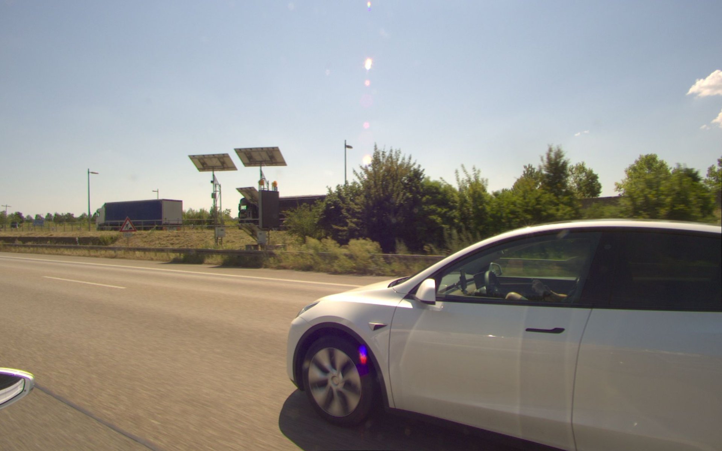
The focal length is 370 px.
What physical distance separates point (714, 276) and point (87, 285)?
14.1 metres

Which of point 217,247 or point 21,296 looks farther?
point 217,247

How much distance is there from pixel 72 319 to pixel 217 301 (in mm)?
2650

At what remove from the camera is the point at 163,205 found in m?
44.0

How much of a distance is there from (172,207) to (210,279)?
119 feet

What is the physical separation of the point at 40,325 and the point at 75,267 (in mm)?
13273

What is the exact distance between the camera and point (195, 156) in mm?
23744

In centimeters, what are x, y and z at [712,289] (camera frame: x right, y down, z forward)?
(178, 28, 188)

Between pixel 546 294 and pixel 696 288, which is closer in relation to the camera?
pixel 696 288

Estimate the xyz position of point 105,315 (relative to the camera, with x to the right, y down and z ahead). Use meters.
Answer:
(-4.87, 1.53, 7.02)

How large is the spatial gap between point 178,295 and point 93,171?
127 feet

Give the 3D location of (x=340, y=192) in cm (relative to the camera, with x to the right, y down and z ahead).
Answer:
(-123, -227, 2187)

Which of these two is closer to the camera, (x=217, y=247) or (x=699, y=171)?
(x=699, y=171)

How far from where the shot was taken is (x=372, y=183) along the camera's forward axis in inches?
789

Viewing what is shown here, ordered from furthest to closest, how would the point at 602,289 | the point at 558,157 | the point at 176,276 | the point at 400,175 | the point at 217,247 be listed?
the point at 217,247, the point at 400,175, the point at 558,157, the point at 176,276, the point at 602,289

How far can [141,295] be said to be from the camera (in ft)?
31.0

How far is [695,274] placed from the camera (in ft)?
6.39

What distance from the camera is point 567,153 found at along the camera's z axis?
1777cm

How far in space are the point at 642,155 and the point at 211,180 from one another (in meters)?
61.1

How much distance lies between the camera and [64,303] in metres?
8.34

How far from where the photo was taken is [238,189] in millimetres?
21750

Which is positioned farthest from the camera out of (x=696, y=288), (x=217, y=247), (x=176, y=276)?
(x=217, y=247)

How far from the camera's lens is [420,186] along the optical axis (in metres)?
20.0
